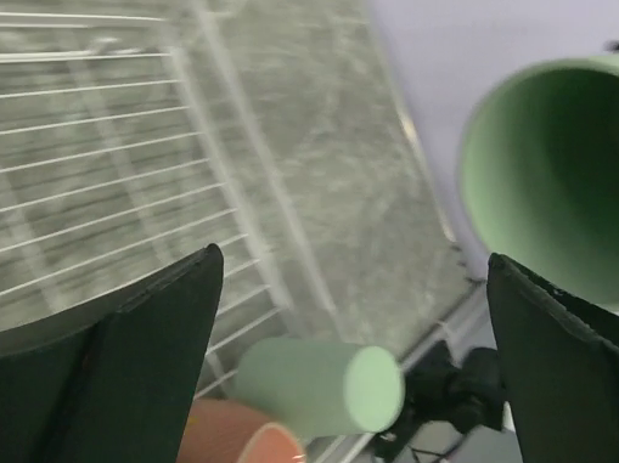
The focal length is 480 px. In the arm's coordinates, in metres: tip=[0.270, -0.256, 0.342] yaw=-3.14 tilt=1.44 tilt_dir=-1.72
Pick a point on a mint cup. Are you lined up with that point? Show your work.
Mint cup: pixel (606, 225)
Going straight down, the gripper lands at: (31, 363)
Offset right in the image: about 0.085 m
Offset up in the image: about 0.027 m
Image right, in the arm's axes = (cos(yaw), sin(yaw)) = (cos(-3.14), sin(-3.14)) = (-1.000, -0.002)
Image up, in the arm's axes = (-sin(yaw), cos(yaw)) = (0.002, -1.000)
Move = offset right * image right + offset up * image up = 0.085 * (-1.000, -0.002) + 0.027 * (0.002, -1.000) = (-0.085, -0.027) m
Goal = tip + move = (0.270, -0.256) + (-0.085, -0.027) = (0.185, -0.283) m
Length of the move = sqrt((-0.085)^2 + (-0.027)^2) = 0.089 m
Lined up (within 0.02 m)? 0.089 >= 0.02, so no
